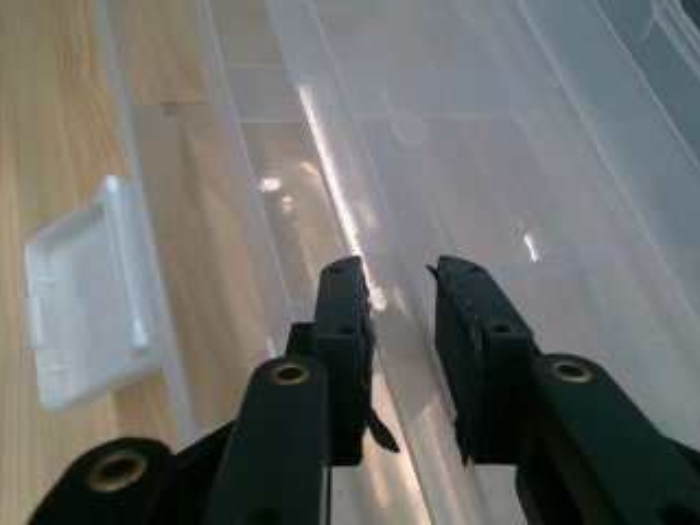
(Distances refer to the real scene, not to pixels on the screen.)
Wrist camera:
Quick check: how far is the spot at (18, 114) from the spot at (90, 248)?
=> ~14.7 cm
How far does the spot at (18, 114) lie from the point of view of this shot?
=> ~26.7 cm
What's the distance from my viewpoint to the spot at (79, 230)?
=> ~18.1 cm
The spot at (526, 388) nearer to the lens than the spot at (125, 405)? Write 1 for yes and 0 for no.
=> 1
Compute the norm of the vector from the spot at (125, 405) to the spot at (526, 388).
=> ~20.5 cm
